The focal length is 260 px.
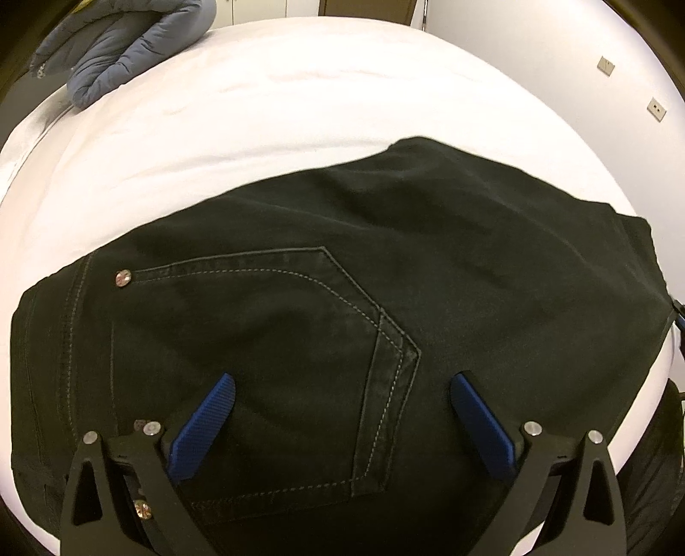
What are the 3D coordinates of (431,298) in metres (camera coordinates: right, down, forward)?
(0.049, 0.002, 0.140)

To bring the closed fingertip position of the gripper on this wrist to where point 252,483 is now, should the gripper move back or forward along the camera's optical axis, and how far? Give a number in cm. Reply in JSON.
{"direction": "back", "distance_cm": 3.2}

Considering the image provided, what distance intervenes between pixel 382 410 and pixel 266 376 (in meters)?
0.060

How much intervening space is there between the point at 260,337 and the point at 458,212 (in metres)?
0.146

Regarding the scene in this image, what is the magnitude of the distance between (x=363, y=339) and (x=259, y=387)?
0.189ft

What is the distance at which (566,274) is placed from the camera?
0.147m

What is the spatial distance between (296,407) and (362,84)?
14.53 inches

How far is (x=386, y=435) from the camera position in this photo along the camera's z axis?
112 mm

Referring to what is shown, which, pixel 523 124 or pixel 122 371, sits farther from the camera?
pixel 523 124

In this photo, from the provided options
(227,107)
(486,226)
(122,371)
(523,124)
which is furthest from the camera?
(523,124)

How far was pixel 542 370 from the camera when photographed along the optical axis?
0.122m

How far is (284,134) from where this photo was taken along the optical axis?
205mm

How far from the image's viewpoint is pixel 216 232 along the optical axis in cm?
14.9

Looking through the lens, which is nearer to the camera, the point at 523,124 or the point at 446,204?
the point at 446,204

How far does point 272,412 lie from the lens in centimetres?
11.5

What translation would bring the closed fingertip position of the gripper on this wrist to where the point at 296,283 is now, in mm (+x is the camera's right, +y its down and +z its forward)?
(-24, -41, 11)

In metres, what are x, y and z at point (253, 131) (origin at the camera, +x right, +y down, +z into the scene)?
(-0.084, -0.155, 0.203)

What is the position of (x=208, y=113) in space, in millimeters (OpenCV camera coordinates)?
(-149, -202, 212)

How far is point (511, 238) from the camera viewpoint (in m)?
0.156

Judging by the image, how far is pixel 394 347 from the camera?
12.9 cm

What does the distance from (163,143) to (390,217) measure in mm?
242

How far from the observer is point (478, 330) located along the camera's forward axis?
0.433ft

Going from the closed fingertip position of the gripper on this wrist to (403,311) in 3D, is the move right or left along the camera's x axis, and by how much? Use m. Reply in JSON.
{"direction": "right", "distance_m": 0.033}

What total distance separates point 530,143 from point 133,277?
1.671ft

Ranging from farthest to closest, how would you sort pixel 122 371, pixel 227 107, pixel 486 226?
pixel 227 107 > pixel 486 226 > pixel 122 371

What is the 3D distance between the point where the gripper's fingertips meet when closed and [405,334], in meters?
0.036

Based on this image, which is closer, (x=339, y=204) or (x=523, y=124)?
(x=339, y=204)
